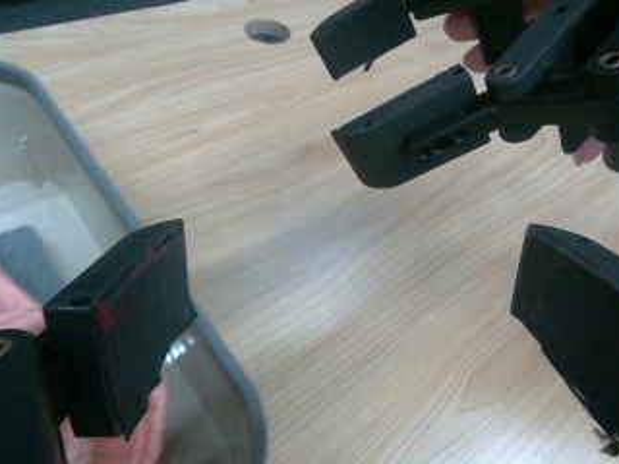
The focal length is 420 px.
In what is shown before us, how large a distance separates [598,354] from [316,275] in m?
0.217

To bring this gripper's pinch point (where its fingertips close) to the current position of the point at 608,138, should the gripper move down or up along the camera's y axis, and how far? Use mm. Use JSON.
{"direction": "up", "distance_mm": 31}

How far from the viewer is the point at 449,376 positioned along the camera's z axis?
10.16 inches

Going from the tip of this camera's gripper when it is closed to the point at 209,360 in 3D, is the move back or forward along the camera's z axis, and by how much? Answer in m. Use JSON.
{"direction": "forward", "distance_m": 0.048}

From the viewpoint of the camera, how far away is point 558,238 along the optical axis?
0.086 metres

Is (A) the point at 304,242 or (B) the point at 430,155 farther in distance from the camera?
(A) the point at 304,242

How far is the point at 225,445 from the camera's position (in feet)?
0.703

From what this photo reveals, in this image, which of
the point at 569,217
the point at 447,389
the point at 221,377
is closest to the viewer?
the point at 221,377

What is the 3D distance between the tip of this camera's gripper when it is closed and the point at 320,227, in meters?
0.197

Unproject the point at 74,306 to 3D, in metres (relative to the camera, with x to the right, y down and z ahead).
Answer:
(-0.037, 0.012, 0.066)

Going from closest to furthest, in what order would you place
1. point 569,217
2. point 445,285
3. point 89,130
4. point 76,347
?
point 76,347, point 445,285, point 89,130, point 569,217

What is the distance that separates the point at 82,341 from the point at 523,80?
0.111m

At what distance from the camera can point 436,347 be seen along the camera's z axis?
0.268m

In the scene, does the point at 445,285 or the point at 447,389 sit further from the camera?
the point at 445,285

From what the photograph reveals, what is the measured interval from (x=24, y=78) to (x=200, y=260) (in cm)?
14.1

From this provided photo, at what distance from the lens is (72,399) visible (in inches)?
2.67

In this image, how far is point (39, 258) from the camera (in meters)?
0.257

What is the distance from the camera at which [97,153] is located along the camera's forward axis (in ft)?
1.045

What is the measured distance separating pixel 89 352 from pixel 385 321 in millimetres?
227

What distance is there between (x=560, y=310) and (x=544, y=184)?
0.340 metres

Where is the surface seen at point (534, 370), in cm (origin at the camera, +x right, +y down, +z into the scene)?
(14.6, 9.0, 26.9)

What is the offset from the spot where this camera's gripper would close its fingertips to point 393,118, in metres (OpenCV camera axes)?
(0.012, -0.039, 0.001)

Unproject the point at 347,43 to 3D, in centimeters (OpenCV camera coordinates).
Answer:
(1.7, -8.2, 18.3)

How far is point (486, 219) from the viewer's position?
34.0cm

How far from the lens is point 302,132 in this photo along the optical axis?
36.7 centimetres

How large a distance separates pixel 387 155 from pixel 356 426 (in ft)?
0.561

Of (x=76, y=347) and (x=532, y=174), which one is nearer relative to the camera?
(x=76, y=347)
